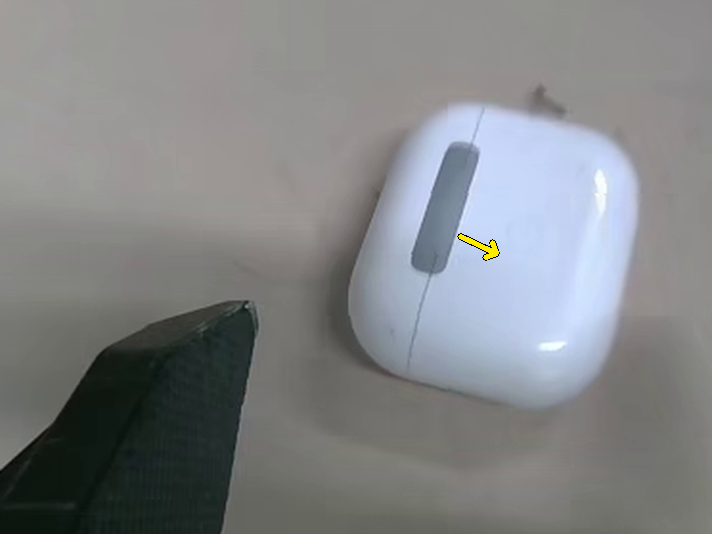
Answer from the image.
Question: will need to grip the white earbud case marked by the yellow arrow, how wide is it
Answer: around 43 mm

